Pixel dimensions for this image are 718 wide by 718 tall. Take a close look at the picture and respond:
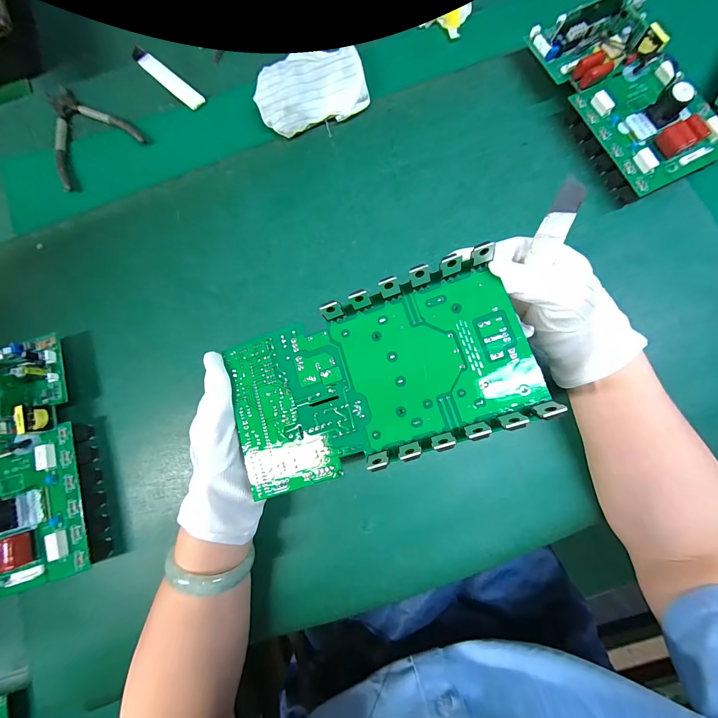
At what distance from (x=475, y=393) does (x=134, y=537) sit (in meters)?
0.357

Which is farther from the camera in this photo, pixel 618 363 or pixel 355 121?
pixel 355 121

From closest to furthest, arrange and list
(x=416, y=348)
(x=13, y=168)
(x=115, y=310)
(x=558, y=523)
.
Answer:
1. (x=416, y=348)
2. (x=558, y=523)
3. (x=115, y=310)
4. (x=13, y=168)

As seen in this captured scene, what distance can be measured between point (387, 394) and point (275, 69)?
39.6cm

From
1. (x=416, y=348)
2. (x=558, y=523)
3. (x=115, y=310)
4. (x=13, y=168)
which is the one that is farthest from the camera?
(x=13, y=168)

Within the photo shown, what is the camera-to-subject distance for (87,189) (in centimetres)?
38.3

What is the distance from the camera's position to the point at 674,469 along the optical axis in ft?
0.815

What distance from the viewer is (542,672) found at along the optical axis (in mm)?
247

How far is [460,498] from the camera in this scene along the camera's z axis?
0.306m

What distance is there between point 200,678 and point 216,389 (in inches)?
8.95

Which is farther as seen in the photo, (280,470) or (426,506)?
(426,506)

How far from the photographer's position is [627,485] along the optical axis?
10.54 inches

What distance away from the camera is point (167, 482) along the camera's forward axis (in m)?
0.325

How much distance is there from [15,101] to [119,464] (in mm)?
491

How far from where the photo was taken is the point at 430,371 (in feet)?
0.773

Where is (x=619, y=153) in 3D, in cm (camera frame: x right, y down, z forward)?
(27.1, -21.4, 32.8)

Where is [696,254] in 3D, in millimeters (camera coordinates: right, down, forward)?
(366, -114, 341)

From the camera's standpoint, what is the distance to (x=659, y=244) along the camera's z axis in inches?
13.59

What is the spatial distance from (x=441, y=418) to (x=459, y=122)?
35.8 centimetres

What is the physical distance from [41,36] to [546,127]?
66.1 centimetres

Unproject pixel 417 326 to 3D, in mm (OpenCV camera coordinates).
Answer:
(45, -25, 242)

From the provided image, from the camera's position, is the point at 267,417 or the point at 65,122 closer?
the point at 267,417

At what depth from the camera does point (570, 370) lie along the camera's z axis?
0.881 feet
